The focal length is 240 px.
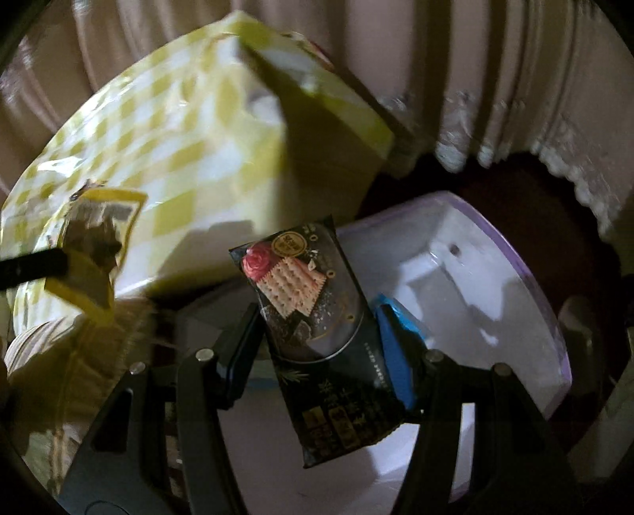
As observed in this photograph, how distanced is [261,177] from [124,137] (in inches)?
20.01

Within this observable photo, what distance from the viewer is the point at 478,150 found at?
863 mm

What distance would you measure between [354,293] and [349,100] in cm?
29.9

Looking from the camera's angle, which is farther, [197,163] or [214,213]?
[197,163]

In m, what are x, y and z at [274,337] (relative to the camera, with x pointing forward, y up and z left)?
(0.107, -0.042, 0.022)

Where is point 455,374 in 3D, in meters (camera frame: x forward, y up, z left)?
(0.064, -0.042, -0.045)

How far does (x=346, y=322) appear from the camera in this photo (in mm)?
112

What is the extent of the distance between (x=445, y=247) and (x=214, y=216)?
0.268 metres

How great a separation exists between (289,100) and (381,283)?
28.0 cm

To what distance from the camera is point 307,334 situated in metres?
0.108

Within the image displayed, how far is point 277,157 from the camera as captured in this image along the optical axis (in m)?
0.208

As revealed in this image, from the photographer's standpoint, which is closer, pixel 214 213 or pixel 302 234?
pixel 302 234

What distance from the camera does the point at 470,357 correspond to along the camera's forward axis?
0.236m

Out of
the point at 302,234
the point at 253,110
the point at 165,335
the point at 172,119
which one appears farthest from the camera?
the point at 172,119

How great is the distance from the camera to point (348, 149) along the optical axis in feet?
1.208

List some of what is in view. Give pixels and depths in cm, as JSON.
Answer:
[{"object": "dark cracker packet", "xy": [317, 317], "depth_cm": 11.3}, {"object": "white bin", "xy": [495, 277], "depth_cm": 21.0}, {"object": "checkered tabletop", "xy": [167, 131], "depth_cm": 35.8}]

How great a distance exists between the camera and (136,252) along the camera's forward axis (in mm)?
213

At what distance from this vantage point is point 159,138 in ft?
1.160
